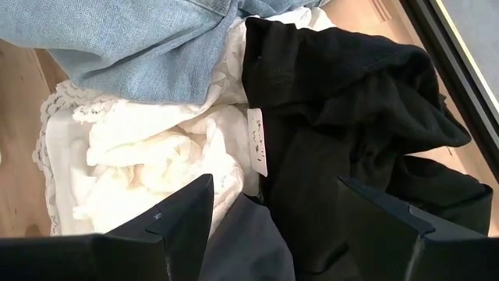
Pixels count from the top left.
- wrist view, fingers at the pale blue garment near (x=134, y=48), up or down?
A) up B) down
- A) up
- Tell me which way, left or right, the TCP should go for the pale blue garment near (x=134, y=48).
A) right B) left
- B) left
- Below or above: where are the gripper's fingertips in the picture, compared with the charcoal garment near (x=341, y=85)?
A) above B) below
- B) below
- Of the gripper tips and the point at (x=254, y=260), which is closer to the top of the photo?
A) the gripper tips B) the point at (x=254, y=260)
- A) the gripper tips
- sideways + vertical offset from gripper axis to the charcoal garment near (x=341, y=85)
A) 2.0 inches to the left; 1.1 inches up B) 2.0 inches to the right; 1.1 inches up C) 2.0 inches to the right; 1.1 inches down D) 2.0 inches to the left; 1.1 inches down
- B) 2.0 inches to the right; 1.1 inches up
